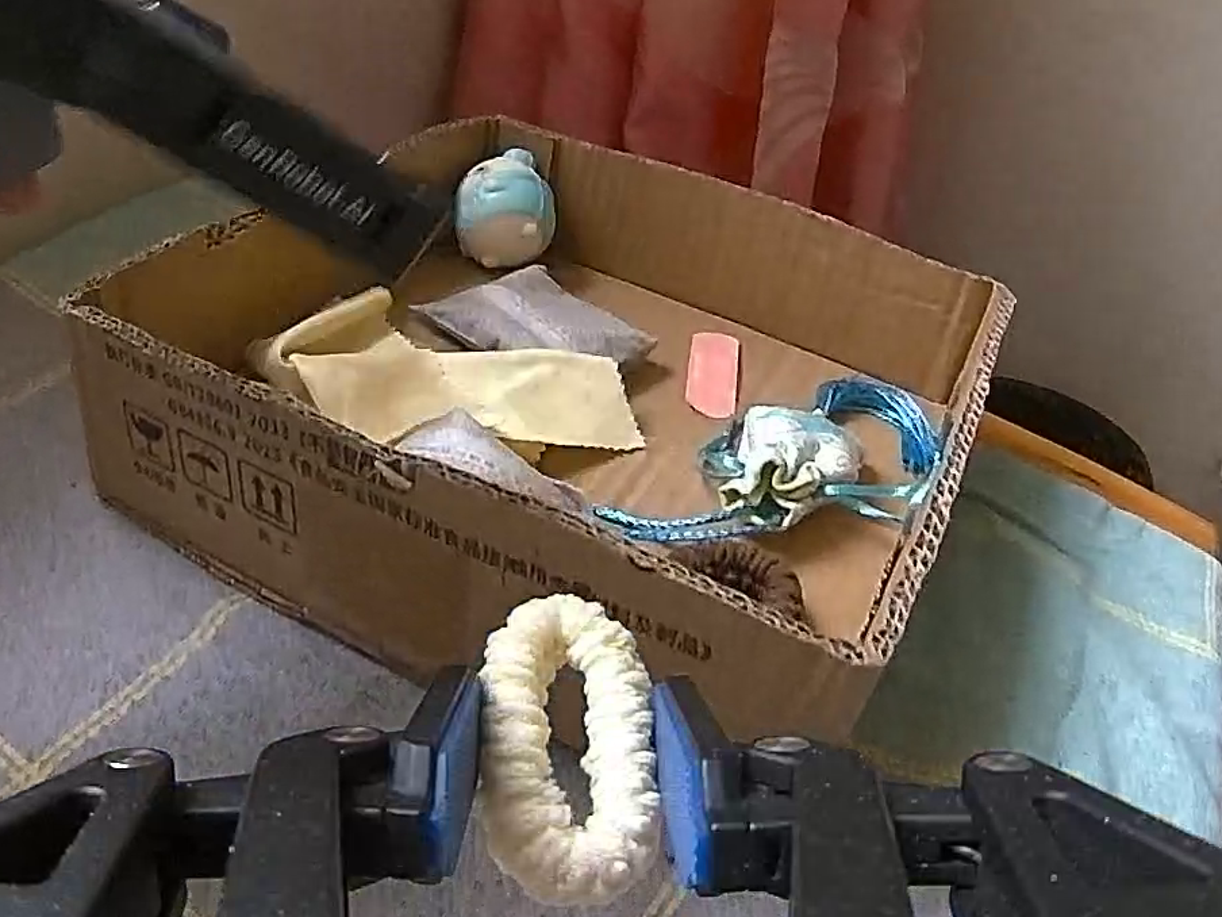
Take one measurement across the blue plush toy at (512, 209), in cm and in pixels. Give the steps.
True span ≈ 4.6 cm
Endpoints: (456, 234), (551, 192)
Span in the image = √((551 − 456)² + (234 − 192)²) = 104 px
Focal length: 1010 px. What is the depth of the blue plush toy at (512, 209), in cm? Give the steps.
Depth = focal length × true span / span in the image = 1010 × 4.6 / 104 = 44.7 cm
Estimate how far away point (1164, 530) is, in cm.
40.1
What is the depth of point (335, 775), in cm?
9.0
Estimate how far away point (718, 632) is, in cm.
21.9
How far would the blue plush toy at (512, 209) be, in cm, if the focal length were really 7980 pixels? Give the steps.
Depth = focal length × true span / span in the image = 7980 × 4.6 / 104 = 353.0 cm
